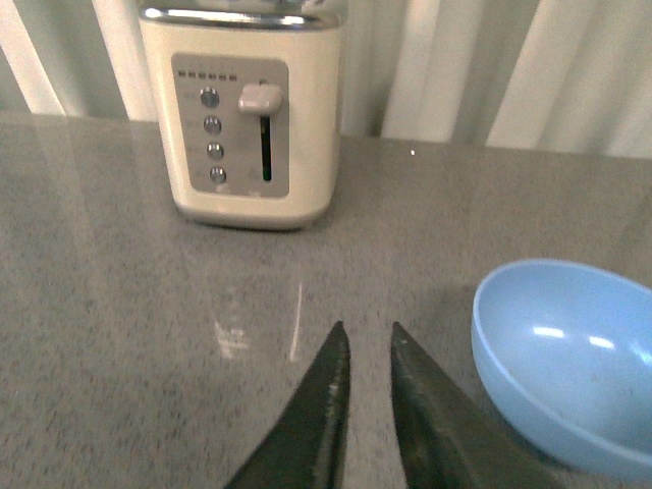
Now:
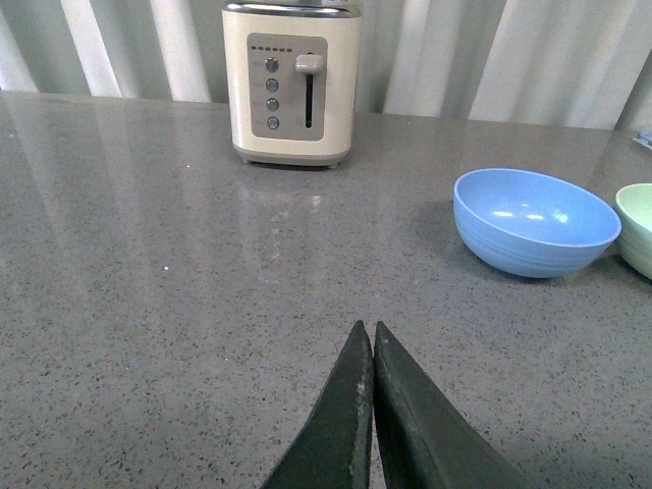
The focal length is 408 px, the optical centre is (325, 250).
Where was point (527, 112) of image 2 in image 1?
[560, 137]
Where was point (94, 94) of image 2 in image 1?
[32, 111]
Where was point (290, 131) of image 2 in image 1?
[243, 186]
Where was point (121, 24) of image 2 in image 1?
[58, 28]
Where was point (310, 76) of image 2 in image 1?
[264, 115]
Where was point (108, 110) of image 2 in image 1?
[44, 133]
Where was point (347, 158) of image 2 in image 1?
[327, 214]
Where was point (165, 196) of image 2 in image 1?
[64, 280]
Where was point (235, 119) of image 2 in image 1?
[169, 168]
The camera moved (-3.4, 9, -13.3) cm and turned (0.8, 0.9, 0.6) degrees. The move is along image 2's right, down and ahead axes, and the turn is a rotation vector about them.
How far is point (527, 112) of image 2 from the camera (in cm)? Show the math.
Same point in image 1: (560, 137)
Lens distortion: small
Corrected for the turn = (560, 137) rotated by (-0.8, -0.9, -0.6) degrees = (550, 142)
Disparity in y = 142 − 112 = 30 px
Pixels from centre = 142 − 250 = -108 px
Depth = (focal length × move down − pixels from centre × move ahead) / disparity = (408 × 9 − (-108) × (-13.3)) / 30 = (3672 − 1436.4) / 30 = 2235.6 / 30 = 74.5 cm
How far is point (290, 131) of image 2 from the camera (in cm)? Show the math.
Same point in image 1: (243, 186)
Lens distortion: small
Corrected for the turn = (243, 186) rotated by (-0.8, -0.9, -0.6) degrees = (236, 193)
Disparity in y = 193 − 131 = 62 px
Pixels from centre = 193 − 250 = -57 px
Depth = (focal length × move down − pixels from centre × move ahead) / disparity = (408 × 9 − (-57) × (-13.3)) / 62 = (3672 − 758.1) / 62 = 2913.9 / 62 = 47.0 cm
